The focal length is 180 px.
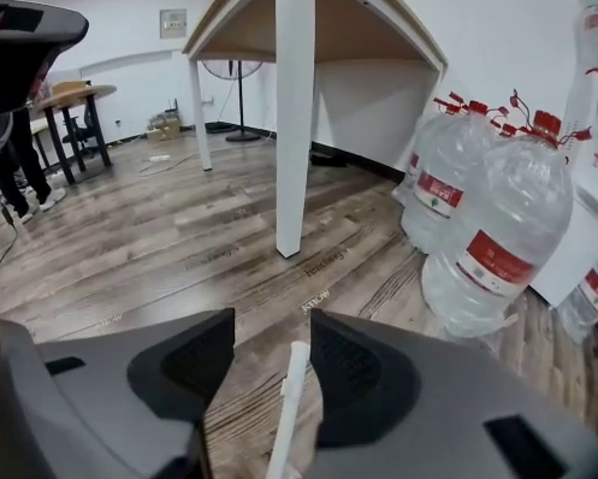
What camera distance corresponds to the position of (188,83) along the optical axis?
2171mm

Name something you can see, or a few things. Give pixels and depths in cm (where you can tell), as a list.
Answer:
- handle [288,415]
- white-legged table [292,101]: 27.7 cm

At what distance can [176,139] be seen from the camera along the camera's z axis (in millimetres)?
1975

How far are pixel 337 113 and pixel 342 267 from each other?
1229 mm

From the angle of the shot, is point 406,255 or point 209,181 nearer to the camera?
point 406,255

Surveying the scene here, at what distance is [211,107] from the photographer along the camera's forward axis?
8.696 feet

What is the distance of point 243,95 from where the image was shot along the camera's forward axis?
6.387 ft

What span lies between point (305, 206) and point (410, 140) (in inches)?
31.12

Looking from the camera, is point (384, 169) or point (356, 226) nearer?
point (356, 226)

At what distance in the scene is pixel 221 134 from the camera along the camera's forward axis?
2.16 m

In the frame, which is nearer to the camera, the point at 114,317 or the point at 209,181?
the point at 114,317

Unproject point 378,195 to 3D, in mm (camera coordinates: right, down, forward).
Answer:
(433, -229, 949)

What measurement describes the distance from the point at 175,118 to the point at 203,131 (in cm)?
237.9

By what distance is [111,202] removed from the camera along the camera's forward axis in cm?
68.7

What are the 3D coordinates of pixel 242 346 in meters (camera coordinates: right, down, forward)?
(-0.111, 0.224, 0.346)

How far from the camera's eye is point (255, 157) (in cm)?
131.9

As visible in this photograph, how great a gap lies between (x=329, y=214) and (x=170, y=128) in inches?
124.13

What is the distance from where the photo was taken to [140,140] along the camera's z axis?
2.13m
